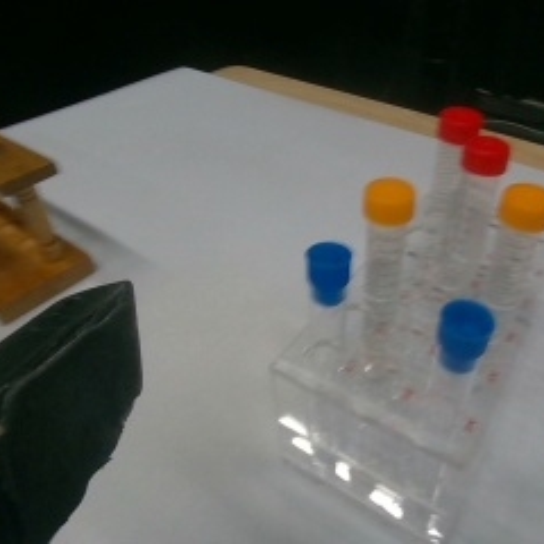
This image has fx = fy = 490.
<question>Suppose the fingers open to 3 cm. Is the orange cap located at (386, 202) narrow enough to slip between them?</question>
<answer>Yep.</answer>
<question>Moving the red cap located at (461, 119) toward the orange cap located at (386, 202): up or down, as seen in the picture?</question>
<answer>Down.</answer>
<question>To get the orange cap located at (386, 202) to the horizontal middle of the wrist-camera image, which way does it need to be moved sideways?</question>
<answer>Left.</answer>
